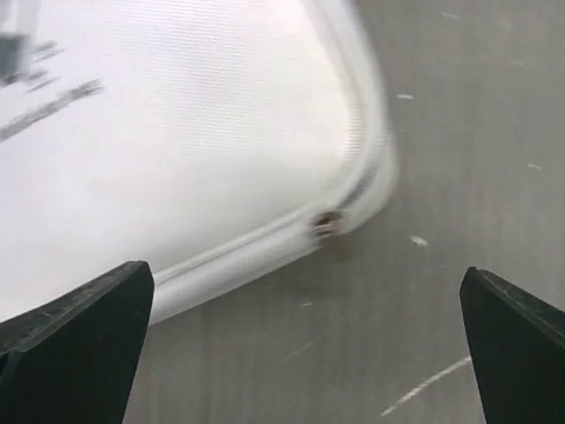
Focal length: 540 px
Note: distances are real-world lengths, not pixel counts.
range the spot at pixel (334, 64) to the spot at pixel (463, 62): 11.7 centimeters
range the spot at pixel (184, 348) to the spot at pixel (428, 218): 16.0 centimeters
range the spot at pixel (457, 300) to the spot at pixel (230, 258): 13.7 centimeters
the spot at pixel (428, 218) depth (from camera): 28.9 centimeters
